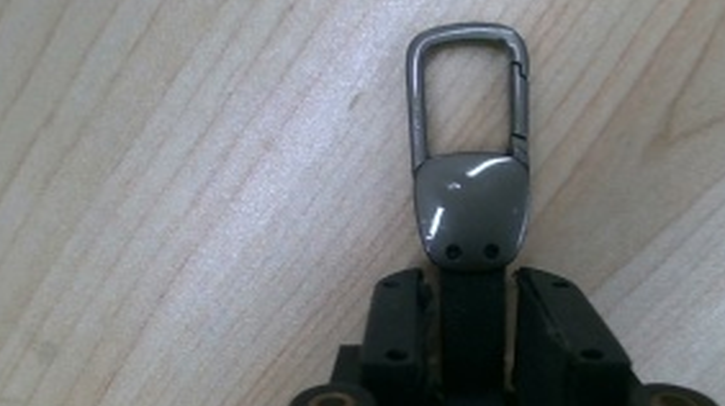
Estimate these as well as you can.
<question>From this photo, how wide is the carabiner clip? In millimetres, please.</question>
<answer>20 mm</answer>
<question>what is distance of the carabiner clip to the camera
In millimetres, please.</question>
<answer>84 mm</answer>
